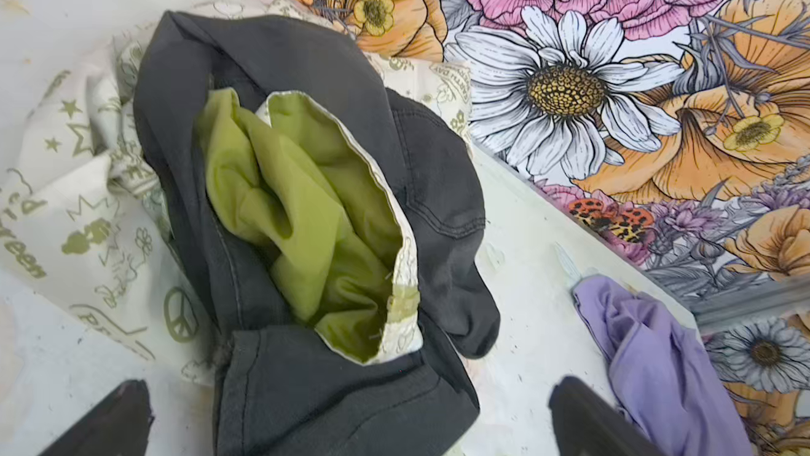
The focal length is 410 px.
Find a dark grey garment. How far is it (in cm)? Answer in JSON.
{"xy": [332, 432], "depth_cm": 24.5}
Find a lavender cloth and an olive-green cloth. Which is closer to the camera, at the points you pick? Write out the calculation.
Lavender cloth: pixel (668, 388), depth ≈ 50.7 cm
Olive-green cloth: pixel (295, 196), depth ≈ 23.1 cm
Compare the depths: 23.1 < 50.7
Closer: olive-green cloth
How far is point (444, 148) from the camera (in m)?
0.437
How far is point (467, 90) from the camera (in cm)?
56.1
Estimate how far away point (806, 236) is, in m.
0.657
